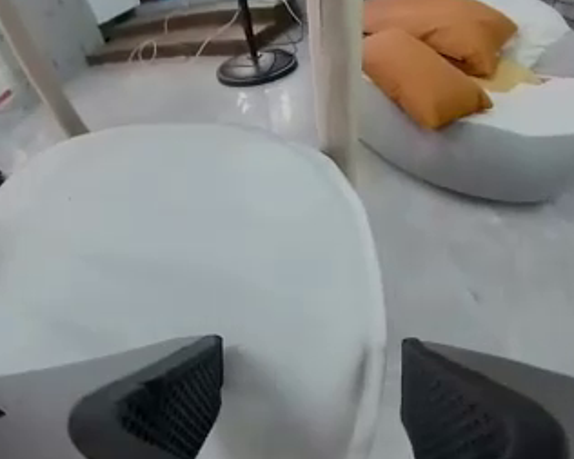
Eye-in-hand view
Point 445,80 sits 0.51 m from the camera.
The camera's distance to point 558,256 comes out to 0.55 m.
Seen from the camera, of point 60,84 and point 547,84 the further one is point 60,84.
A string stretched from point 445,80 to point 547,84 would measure 0.40 m.
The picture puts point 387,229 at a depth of 0.70 m.
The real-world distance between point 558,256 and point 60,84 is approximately 3.62 m.
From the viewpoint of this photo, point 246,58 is 1.39 m away.
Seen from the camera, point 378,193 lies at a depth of 0.77 m.
